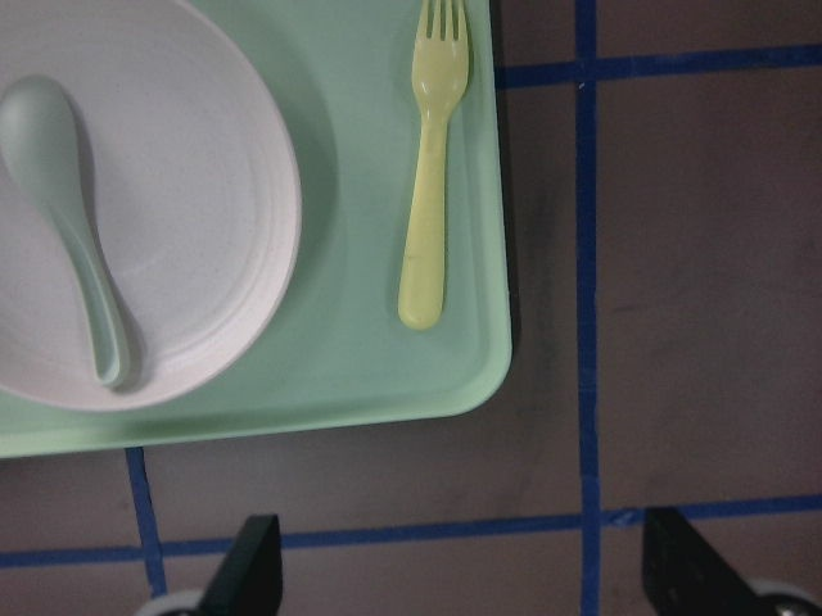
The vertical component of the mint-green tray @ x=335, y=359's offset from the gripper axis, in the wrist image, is 16 mm up.
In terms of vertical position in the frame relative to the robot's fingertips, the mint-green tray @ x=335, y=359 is further up.
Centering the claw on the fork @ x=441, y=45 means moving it 1 mm to the left and 165 mm up.
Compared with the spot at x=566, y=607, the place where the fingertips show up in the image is higher.
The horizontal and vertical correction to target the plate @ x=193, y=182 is 118 mm to the left and 105 mm up.
